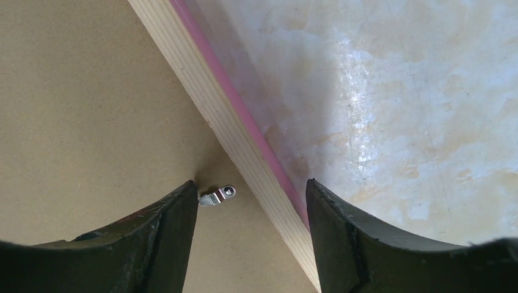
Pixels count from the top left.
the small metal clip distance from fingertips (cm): 2.8
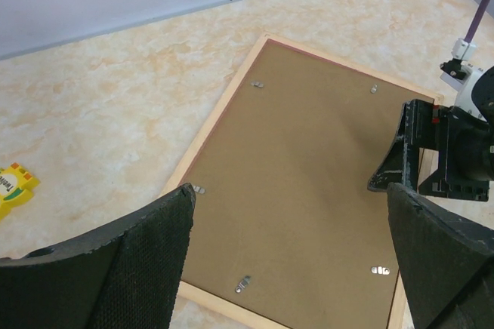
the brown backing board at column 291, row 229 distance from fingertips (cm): 29.9
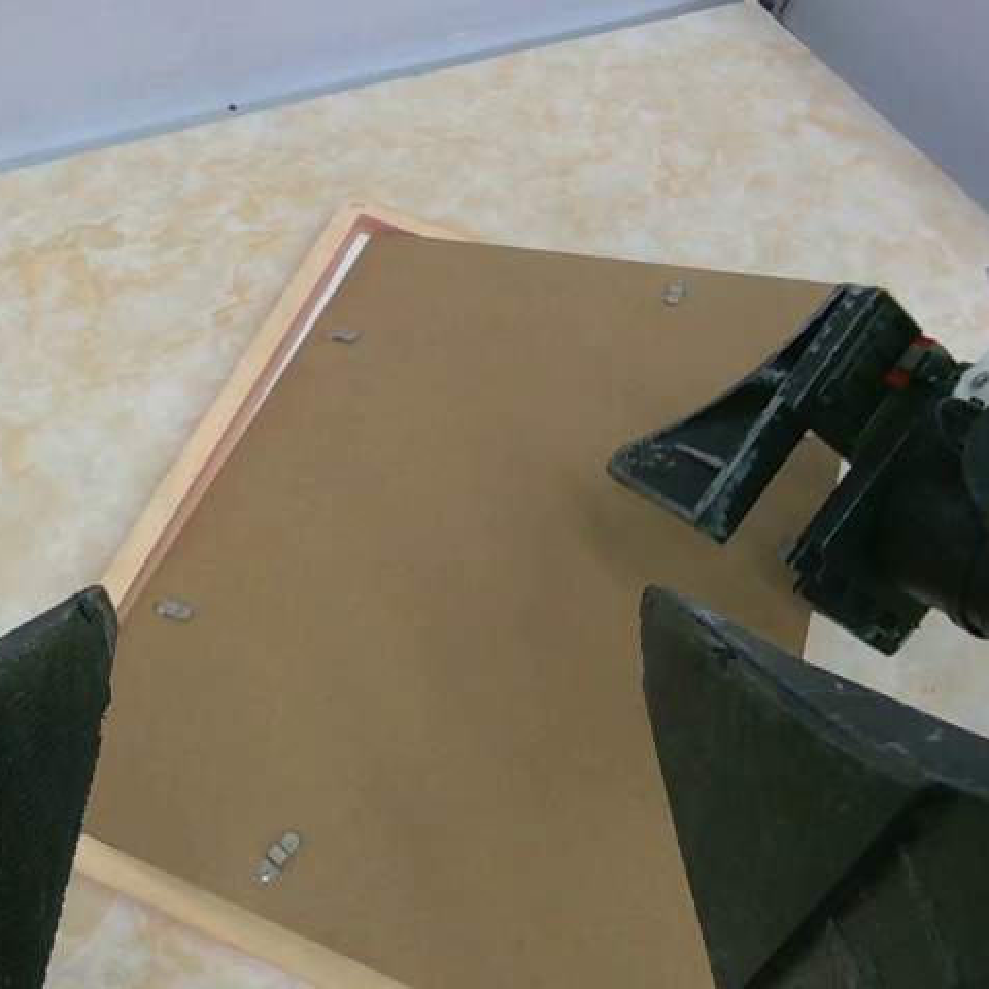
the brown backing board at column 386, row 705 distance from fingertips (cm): 28.6
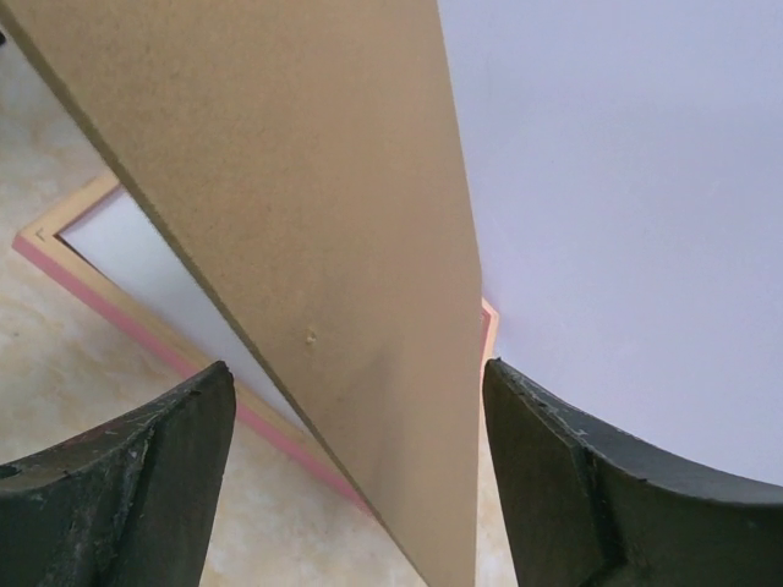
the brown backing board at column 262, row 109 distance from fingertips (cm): 7.5
